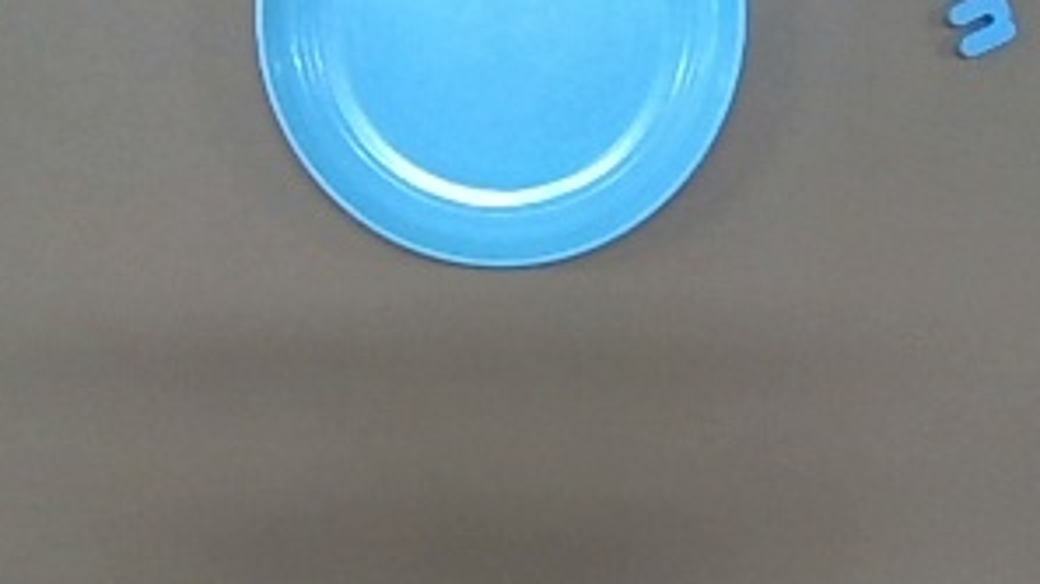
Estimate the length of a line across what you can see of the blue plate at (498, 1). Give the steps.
Physical span ≈ 19.7 cm
Opposite edges: (257, 17), (744, 17)
Span in the image = 744 - 257 = 487 px
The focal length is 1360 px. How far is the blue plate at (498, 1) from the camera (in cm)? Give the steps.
Depth = focal length × physical span / span in the image = 1360 × 19.7 / 487 = 55.0 cm
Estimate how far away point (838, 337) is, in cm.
60.6
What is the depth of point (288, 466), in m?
0.62
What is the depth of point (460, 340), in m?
0.60
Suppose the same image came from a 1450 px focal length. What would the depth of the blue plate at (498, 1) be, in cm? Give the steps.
Depth = focal length × physical span / span in the image = 1450 × 19.7 / 487 = 58.7 cm
